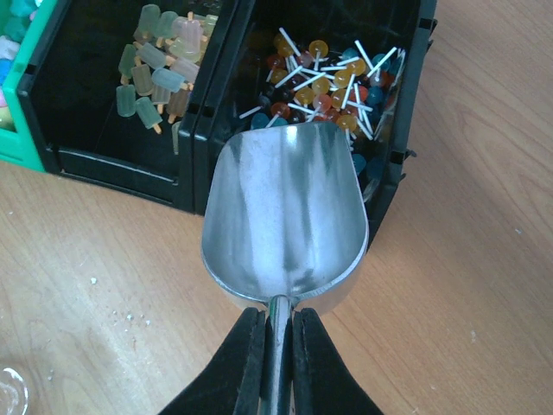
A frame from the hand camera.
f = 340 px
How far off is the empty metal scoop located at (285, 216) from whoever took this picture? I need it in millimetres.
Around 122 mm
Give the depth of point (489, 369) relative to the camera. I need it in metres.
Around 0.235 m
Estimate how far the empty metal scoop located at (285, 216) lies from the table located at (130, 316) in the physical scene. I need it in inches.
Around 7.7 in
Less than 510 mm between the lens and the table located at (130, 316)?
Yes
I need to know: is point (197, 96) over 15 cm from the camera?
Yes
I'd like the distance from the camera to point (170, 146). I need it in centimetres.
Around 27.9 cm
